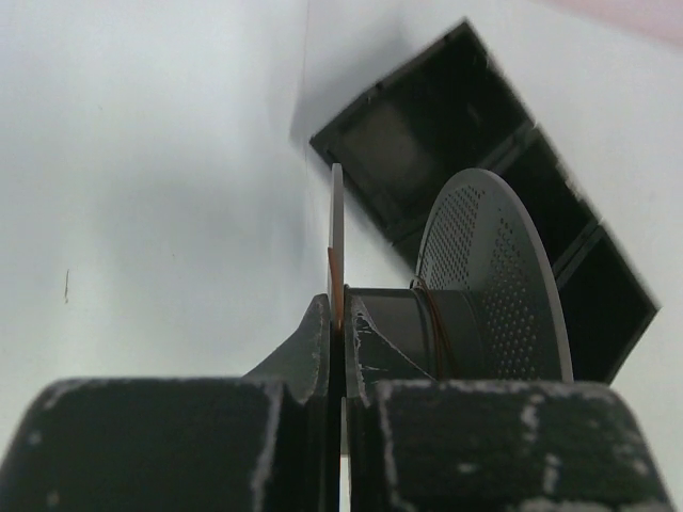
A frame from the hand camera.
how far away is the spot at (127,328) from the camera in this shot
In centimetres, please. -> approx. 32.9 centimetres
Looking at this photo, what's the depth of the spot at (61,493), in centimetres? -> approx. 3.0 centimetres
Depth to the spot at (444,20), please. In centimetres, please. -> approx. 47.5 centimetres
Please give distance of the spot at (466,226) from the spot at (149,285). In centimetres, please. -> approx. 26.1 centimetres
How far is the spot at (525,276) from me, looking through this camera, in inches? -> approx. 5.9 inches
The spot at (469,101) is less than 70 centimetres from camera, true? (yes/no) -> yes
